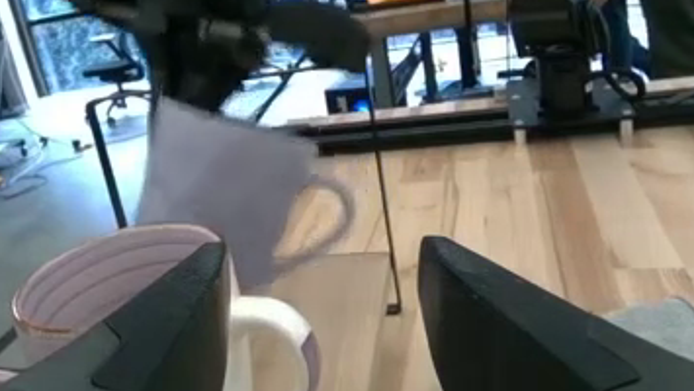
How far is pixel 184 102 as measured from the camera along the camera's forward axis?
33.6cm

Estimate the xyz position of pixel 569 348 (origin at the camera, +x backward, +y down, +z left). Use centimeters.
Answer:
(-7.1, 1.6, -2.3)

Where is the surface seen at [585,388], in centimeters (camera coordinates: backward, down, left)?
(-6.5, 1.8, -2.2)

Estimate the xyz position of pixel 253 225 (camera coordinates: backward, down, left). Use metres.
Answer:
(-0.326, 0.015, 0.049)

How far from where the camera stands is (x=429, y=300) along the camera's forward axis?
0.103m

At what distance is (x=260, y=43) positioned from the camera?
32.8cm

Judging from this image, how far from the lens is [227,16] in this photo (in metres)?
0.317

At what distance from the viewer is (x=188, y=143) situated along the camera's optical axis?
0.998ft

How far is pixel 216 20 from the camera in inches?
12.50

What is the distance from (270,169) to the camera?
1.038 feet

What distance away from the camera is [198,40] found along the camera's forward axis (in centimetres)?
32.0

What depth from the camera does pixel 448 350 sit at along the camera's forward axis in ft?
0.316
